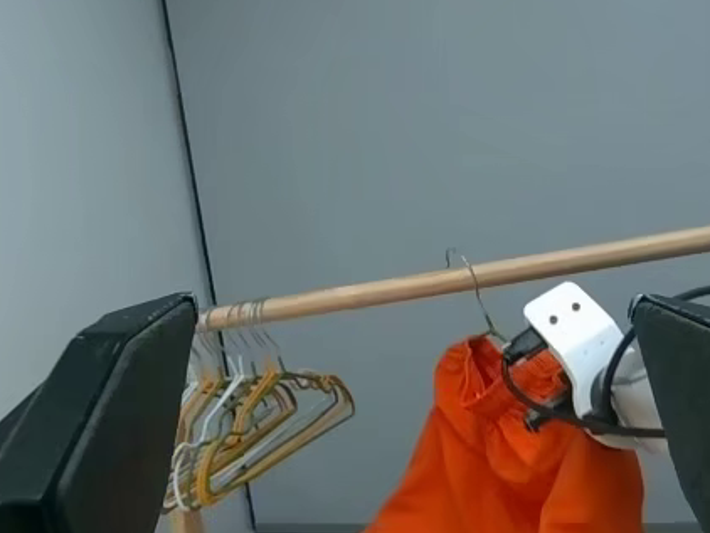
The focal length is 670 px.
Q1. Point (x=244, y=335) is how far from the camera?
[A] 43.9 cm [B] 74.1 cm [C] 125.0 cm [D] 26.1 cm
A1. [B] 74.1 cm

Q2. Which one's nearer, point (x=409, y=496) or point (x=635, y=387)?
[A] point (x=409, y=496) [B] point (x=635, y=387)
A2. [B] point (x=635, y=387)

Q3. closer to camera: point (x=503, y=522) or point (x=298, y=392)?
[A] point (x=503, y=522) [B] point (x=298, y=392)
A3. [A] point (x=503, y=522)

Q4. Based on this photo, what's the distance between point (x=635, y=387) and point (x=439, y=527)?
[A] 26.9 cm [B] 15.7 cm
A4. [A] 26.9 cm

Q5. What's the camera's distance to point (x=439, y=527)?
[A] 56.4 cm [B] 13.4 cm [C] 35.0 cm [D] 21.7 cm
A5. [A] 56.4 cm

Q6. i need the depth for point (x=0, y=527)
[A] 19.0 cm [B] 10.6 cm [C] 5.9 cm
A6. [C] 5.9 cm

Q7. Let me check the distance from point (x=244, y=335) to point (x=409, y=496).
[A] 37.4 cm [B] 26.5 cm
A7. [B] 26.5 cm

